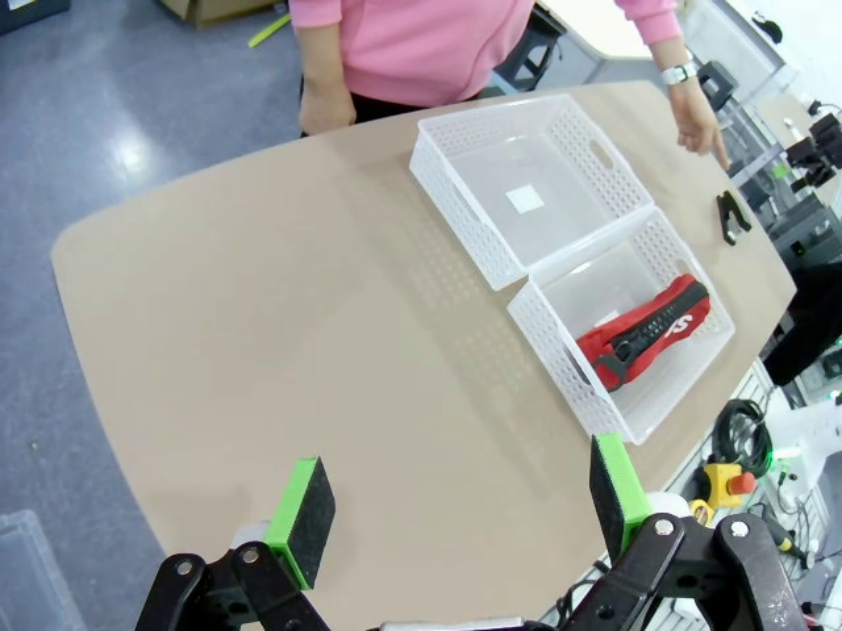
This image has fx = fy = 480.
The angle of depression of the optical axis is 60°.
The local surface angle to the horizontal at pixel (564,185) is 0°.
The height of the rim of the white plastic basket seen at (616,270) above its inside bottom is 7.2cm.
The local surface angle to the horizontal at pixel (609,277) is 1°.
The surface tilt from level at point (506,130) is 79°.
